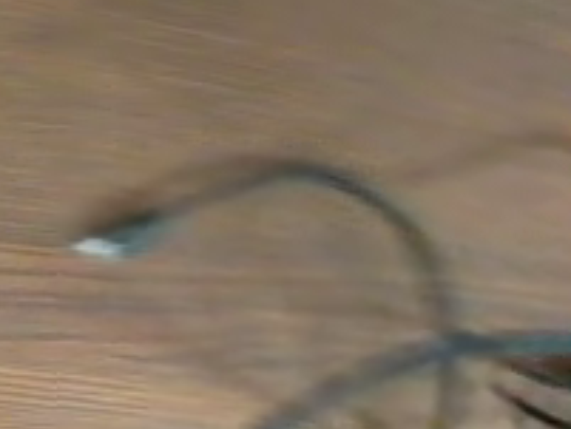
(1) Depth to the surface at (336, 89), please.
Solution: The surface at (336, 89) lies at roughly 35.0 cm from the camera.
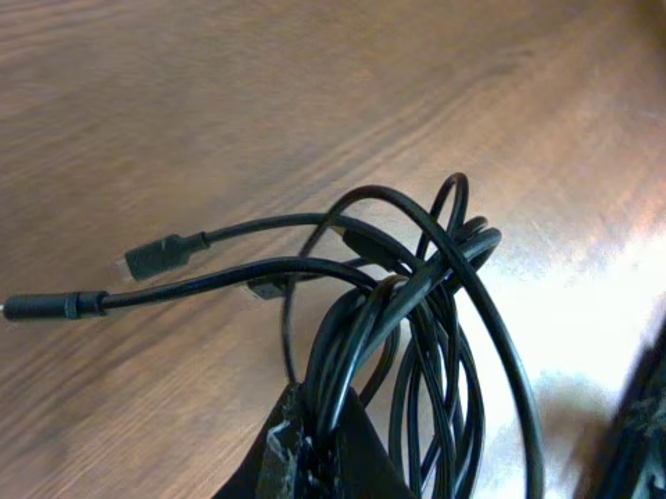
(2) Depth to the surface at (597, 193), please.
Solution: The surface at (597, 193) lies at roughly 46.7 cm from the camera.
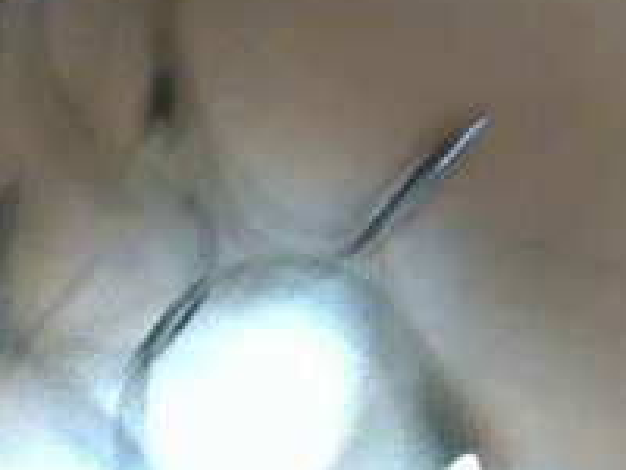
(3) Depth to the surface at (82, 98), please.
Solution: The surface at (82, 98) lies at roughly 50.4 cm from the camera.
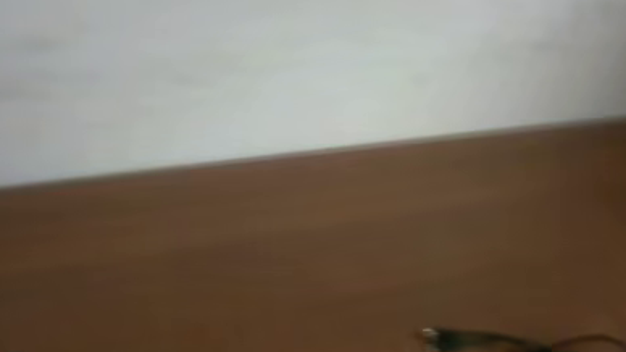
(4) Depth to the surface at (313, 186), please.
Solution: The surface at (313, 186) lies at roughly 66.3 cm from the camera.
